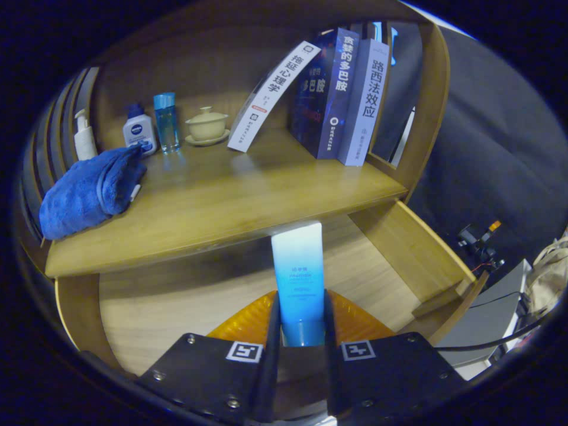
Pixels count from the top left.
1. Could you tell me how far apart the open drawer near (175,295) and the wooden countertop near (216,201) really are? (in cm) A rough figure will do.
16 cm
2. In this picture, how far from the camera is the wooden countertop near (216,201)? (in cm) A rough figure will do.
19 cm
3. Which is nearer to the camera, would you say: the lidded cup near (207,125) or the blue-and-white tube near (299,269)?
the blue-and-white tube
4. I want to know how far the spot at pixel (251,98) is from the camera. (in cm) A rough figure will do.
28 cm
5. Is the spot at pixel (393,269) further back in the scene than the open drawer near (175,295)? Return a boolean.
true
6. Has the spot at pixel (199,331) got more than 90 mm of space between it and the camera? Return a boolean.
true
